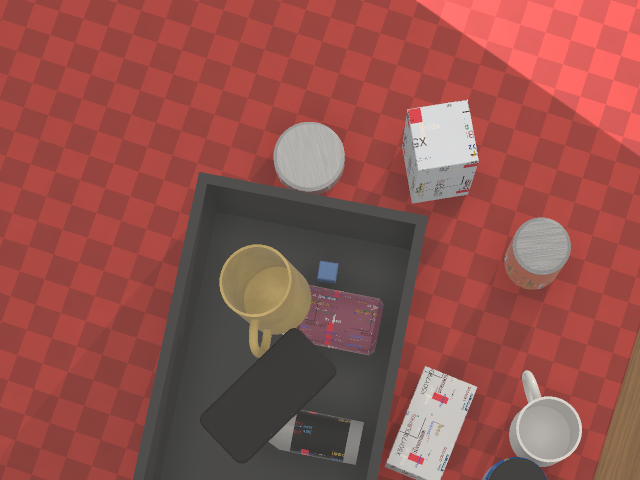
The can at (309, 158) appears at a camera distance of 2.27m.
The picture puts the jar at (342, 320) at a depth of 2.21m.
In the real scene, the can at (309, 158) and the jar at (342, 320) are separated by 0.21m, point to point.
